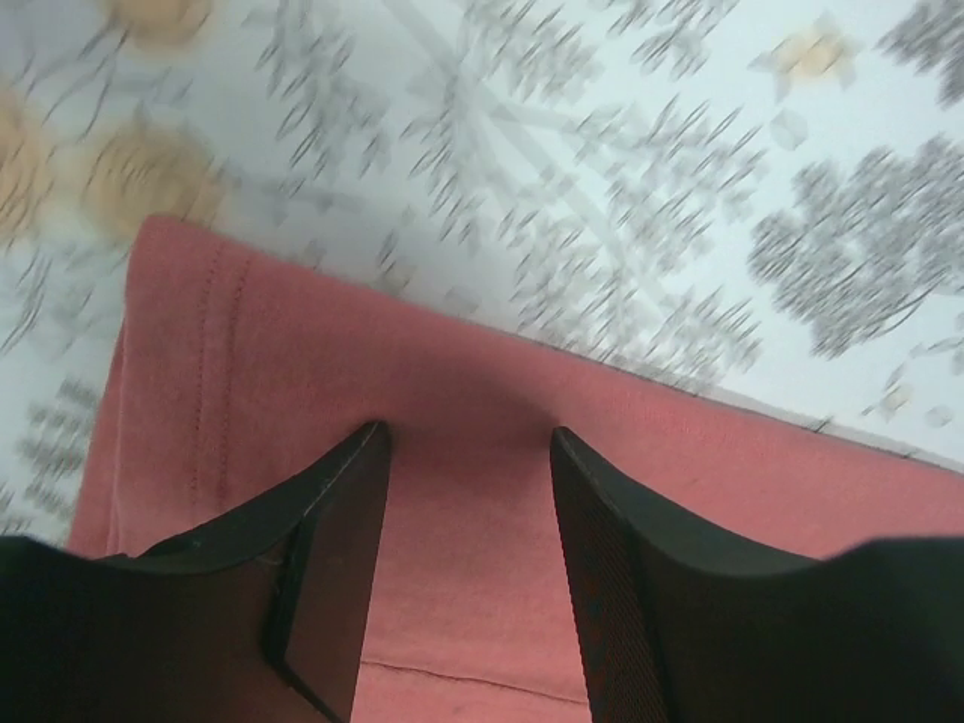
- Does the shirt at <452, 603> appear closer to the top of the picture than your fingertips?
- no
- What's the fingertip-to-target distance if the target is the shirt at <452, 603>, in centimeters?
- 5 cm
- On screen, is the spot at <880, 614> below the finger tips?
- yes
